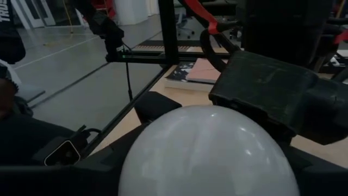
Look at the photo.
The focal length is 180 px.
> What's the camera's distance to the lightbulb at (209, 152), in metres? Reply in plain English.
Along the camera's viewing axis, the lightbulb at (209, 152) is 0.058 m out.
> Which is more close to camera, the spot at pixel (134, 14) or the spot at pixel (264, 142)? Reply in plain English.
Comparing how far the spot at pixel (134, 14) and the spot at pixel (264, 142) are from the camera, the nearer is the spot at pixel (264, 142).
> Measure the spot at pixel (119, 39) to the lightbulb at (209, 152), straight line. Give it in metres. Reply in plain English.
A straight line from the spot at pixel (119, 39) to the lightbulb at (209, 152) would be 0.672 m long.
